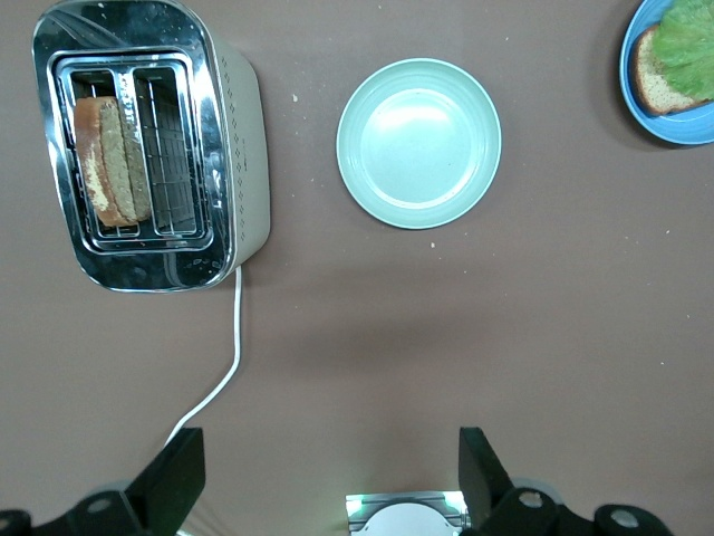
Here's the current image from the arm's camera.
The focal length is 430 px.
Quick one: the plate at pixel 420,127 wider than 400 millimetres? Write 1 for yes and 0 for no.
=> 0
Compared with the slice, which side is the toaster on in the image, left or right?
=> left
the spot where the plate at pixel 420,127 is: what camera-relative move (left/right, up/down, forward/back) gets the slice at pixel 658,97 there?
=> 283 millimetres left, 31 millimetres down and 18 millimetres forward
